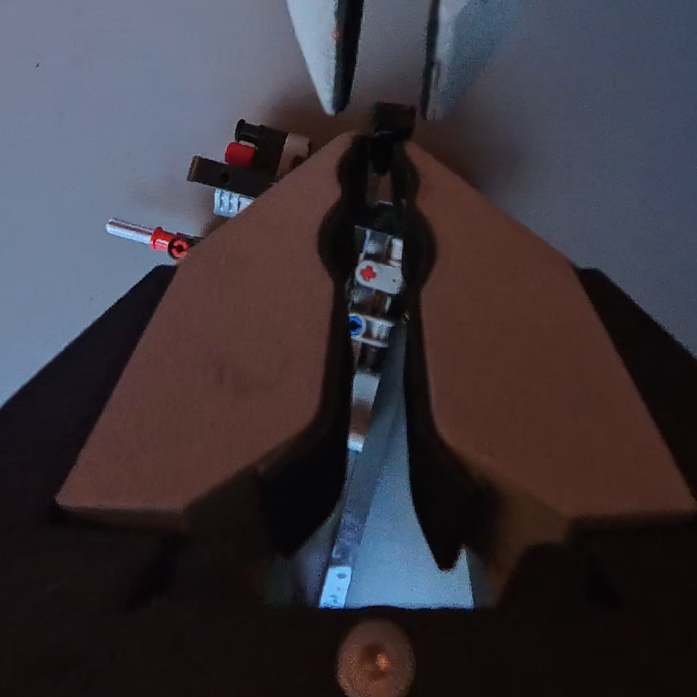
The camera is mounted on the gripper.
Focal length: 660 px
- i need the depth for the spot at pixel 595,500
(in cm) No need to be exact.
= 7
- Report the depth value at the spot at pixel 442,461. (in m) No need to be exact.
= 0.07
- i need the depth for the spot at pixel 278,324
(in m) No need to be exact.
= 0.09
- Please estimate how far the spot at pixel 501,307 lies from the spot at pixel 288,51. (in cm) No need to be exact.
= 16
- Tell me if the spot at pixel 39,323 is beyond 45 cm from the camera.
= No.
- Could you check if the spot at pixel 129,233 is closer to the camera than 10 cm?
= No.
